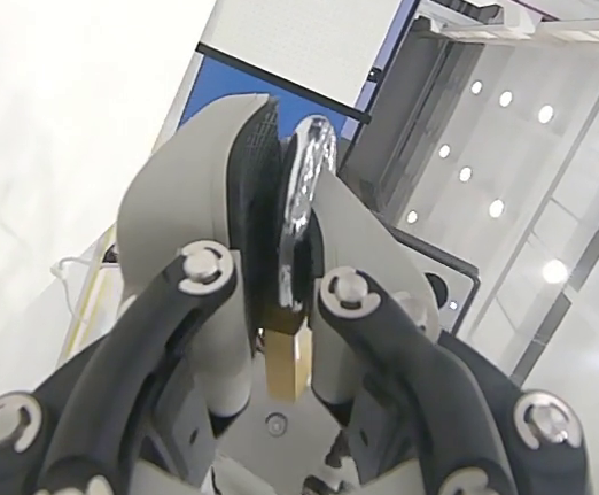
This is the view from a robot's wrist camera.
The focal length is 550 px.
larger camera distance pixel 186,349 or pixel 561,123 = pixel 561,123
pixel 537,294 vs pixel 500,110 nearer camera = pixel 537,294
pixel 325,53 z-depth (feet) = 9.7
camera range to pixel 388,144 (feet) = 24.1
